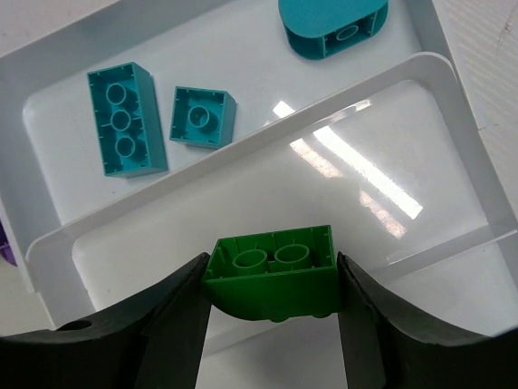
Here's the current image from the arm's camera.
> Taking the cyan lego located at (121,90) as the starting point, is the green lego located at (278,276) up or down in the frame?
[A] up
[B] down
[B] down
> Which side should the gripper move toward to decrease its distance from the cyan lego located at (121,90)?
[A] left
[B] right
[A] left
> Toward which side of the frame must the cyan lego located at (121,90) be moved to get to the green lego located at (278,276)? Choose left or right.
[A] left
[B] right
[B] right
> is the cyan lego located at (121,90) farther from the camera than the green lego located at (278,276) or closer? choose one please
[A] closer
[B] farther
[B] farther
